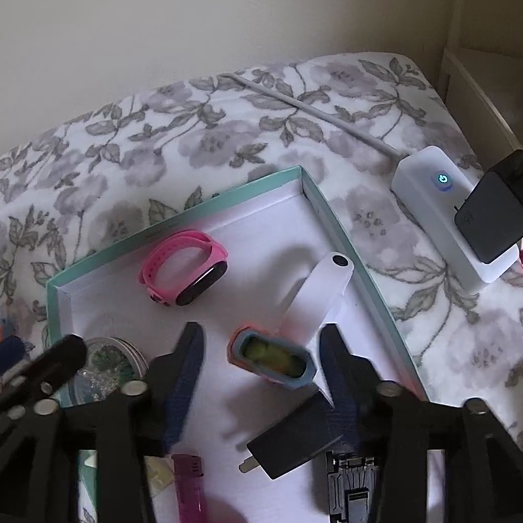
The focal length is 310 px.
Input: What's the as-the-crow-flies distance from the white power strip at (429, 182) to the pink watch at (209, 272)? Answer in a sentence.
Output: The straight-line distance between the white power strip at (429, 182) and the pink watch at (209, 272) is 17.3 cm.
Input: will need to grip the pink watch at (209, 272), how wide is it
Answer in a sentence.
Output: In reality, the pink watch at (209, 272) is 6.0 cm wide.
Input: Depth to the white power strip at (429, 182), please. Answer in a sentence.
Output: Seen from the camera, the white power strip at (429, 182) lies at a depth of 20.0 cm.
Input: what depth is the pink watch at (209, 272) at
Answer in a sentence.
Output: The estimated depth of the pink watch at (209, 272) from the camera is 20.7 cm.
